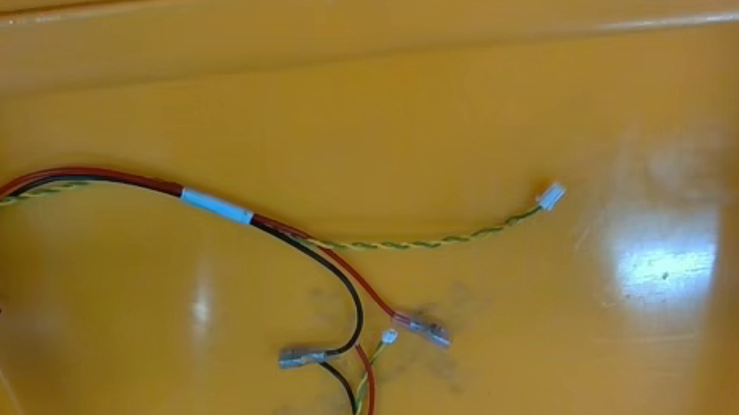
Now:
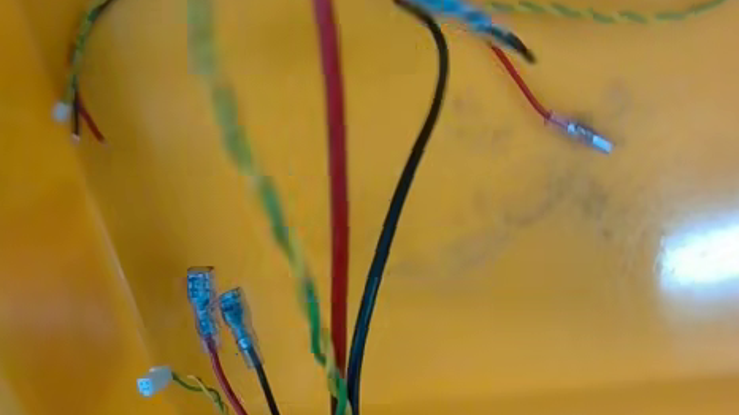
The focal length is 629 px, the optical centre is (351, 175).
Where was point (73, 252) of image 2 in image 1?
out of view
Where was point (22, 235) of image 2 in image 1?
out of view
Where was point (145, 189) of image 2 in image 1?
[40, 351]
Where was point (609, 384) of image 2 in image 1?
out of view
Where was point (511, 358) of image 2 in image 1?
out of view
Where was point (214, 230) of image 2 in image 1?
[106, 383]
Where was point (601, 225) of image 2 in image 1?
[452, 386]
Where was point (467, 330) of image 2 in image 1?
out of view
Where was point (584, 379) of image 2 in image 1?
out of view
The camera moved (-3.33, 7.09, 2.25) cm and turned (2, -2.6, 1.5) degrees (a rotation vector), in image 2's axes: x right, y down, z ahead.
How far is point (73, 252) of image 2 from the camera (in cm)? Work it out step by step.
Match in image 1: out of view, so can't triangulate
Estimated depth ≈ 20.3 cm
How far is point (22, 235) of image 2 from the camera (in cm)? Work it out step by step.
Match in image 1: out of view, so can't triangulate
Estimated depth ≈ 17.7 cm
